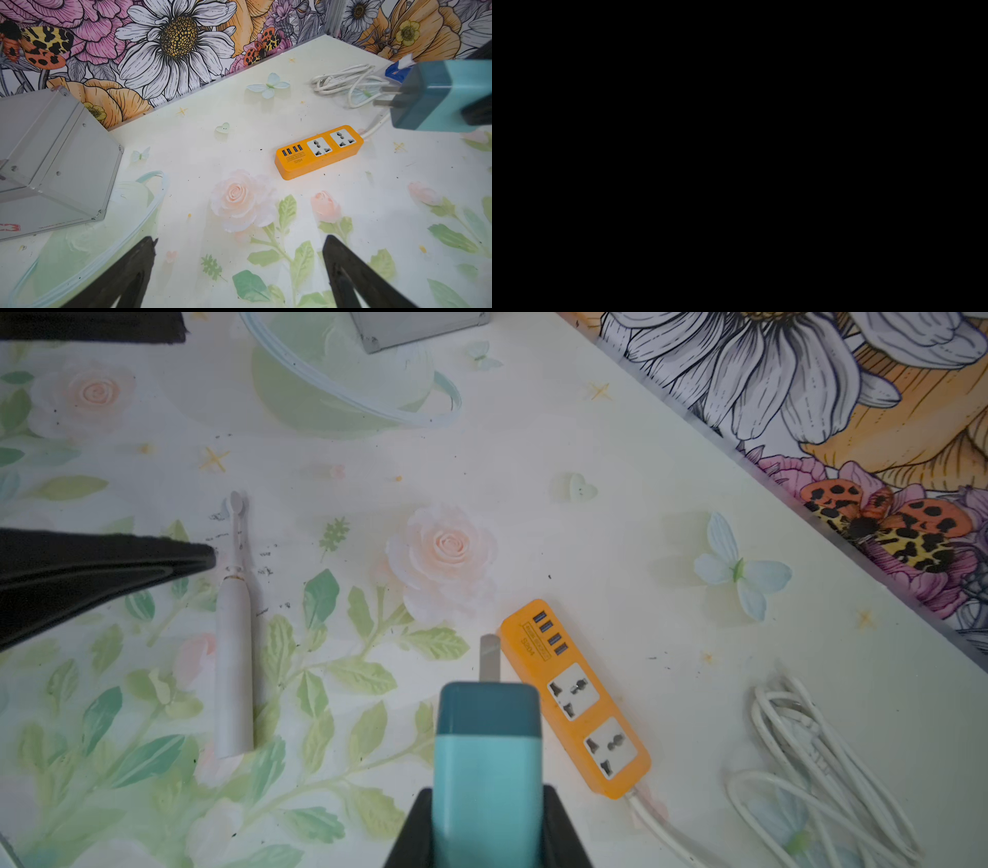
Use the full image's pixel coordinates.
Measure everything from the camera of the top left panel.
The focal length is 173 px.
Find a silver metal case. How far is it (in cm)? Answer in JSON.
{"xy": [53, 165], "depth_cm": 24.4}
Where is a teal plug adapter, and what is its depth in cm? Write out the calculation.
Pixel: (436, 98)
Opposite edges: (440, 60), (440, 131)
Apparent size = 131 - 60 = 71 px
Physical size ≈ 4.4 cm
Depth = focal length · physical size / apparent size = 173 · 4.4 / 71 = 10.7 cm
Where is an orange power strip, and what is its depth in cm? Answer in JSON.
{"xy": [319, 152], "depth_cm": 31.5}
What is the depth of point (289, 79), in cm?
50.6
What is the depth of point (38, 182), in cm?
22.3
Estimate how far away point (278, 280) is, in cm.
23.7
